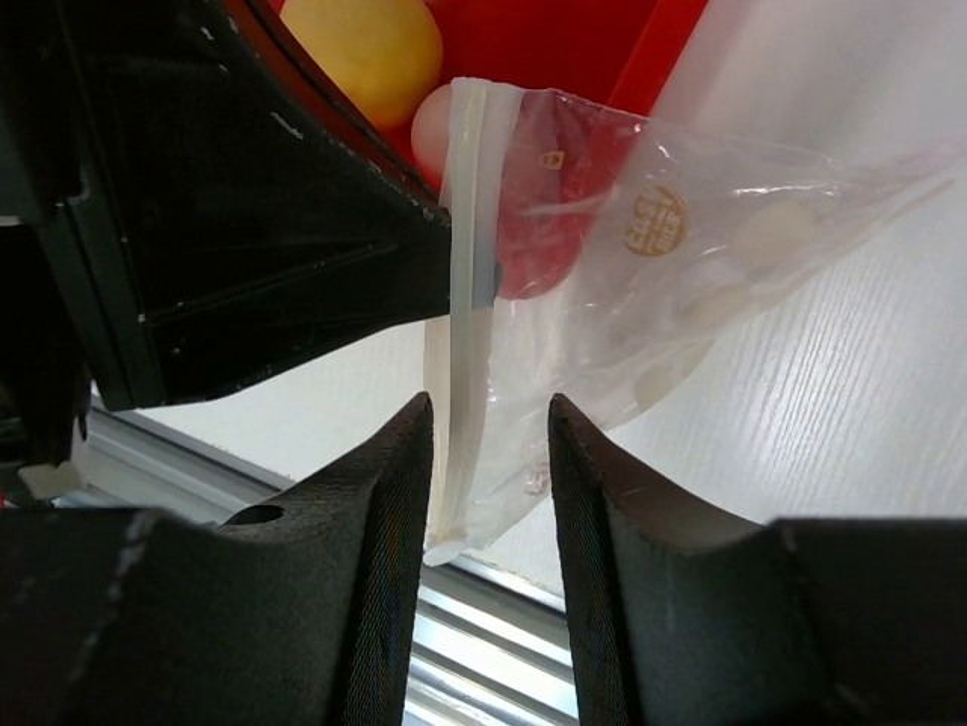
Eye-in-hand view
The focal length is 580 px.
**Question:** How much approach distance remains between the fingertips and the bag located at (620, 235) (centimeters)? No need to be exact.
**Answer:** about 12 centimeters

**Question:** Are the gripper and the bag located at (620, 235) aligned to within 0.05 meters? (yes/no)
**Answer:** no

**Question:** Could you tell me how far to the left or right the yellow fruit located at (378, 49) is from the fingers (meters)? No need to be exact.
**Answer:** 0.04 meters to the left

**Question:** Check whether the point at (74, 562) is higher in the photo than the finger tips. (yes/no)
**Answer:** no

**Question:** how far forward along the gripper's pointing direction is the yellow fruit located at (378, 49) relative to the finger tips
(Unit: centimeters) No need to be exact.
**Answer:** about 16 centimeters

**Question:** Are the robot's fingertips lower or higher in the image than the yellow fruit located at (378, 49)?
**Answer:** lower

